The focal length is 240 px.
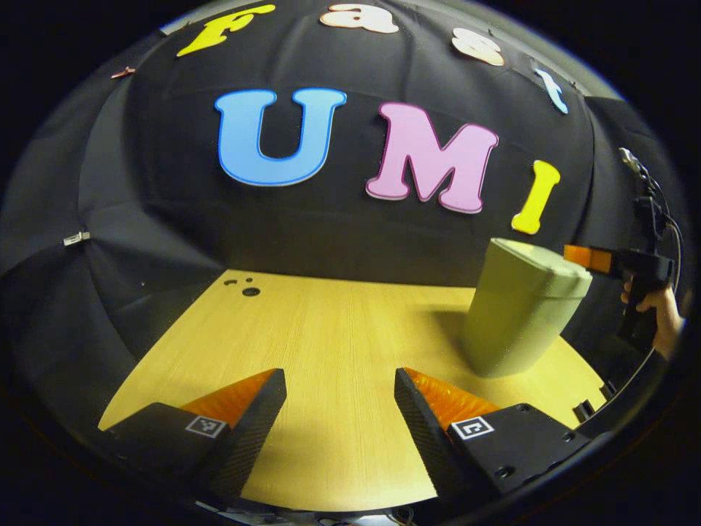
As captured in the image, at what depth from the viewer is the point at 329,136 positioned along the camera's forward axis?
0.502m

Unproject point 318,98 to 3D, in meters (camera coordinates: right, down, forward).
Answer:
(-0.070, -0.471, 0.445)

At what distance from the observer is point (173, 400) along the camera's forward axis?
0.230 m

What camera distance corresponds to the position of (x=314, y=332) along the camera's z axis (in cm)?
50.0

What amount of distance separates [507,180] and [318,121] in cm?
58.4

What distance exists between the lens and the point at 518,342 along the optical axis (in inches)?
12.39

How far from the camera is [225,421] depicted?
0.227ft

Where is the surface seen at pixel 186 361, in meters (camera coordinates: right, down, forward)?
(-0.310, 0.212, 0.327)

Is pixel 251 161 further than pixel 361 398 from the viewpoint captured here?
Yes

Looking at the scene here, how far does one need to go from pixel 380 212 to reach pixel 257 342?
0.474 m

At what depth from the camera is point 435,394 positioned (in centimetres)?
10.4

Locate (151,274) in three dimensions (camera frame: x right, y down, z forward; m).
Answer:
(-0.630, 0.035, 0.544)

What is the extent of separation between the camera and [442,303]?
69.0cm

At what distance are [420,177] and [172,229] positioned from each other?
0.747 m

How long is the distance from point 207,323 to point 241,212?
1.141 feet

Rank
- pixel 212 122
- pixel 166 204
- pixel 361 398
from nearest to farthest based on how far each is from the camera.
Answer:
pixel 361 398 < pixel 212 122 < pixel 166 204

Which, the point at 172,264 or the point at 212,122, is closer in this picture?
the point at 212,122

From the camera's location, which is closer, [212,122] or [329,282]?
[212,122]

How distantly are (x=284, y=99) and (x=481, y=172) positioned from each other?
57.8cm

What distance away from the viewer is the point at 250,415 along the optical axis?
79 mm

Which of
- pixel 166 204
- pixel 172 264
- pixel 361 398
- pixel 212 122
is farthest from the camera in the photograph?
pixel 172 264

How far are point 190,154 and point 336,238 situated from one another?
50.9cm

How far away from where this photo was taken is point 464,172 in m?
0.553
